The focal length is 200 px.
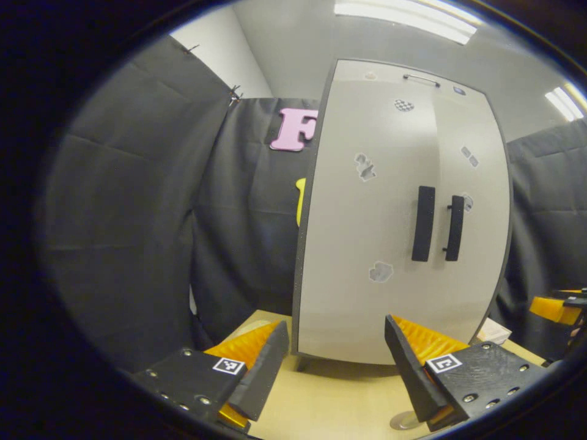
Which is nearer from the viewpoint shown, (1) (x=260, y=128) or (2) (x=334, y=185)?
(2) (x=334, y=185)

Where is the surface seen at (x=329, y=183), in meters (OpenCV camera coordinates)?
(0.070, -0.082, 0.375)

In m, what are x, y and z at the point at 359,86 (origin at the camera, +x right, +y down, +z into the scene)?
(0.149, -0.397, 0.372)

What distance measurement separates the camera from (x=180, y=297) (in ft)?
2.577

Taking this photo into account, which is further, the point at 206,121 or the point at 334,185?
the point at 206,121

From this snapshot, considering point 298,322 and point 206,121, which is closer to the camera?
point 298,322

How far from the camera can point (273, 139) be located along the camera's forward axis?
0.992m

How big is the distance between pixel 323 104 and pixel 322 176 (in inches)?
8.59

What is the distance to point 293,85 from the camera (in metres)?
2.305

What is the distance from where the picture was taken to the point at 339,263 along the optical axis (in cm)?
36.4

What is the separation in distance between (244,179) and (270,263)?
48.1 centimetres

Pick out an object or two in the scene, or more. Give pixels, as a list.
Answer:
- cabinet (403, 213)

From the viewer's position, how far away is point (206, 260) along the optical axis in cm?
91.5

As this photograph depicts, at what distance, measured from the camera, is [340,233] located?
1.198 ft

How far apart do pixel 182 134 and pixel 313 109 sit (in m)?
0.767

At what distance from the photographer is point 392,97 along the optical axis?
34.6cm

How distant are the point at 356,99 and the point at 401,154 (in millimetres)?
196

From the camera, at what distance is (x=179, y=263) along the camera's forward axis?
0.812 m
